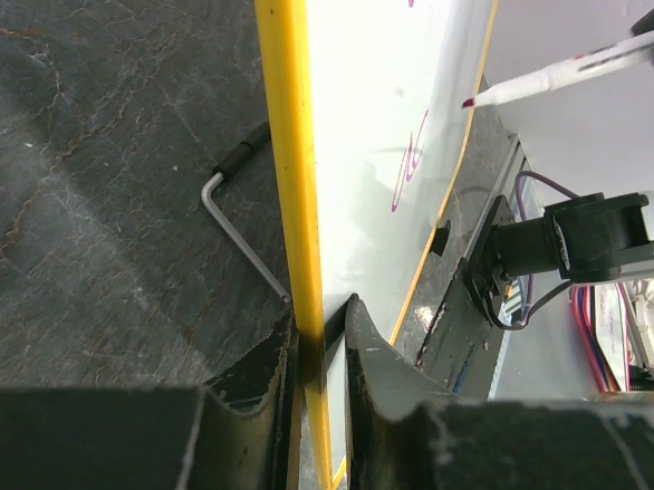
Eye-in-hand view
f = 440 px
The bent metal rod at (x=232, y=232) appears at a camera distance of 23.4 centimeters.
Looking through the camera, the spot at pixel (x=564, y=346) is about 68.3 centimeters away.
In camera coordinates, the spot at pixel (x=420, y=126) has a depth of 18.3 centimeters.
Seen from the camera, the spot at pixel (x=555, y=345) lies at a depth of 64.7 centimeters.
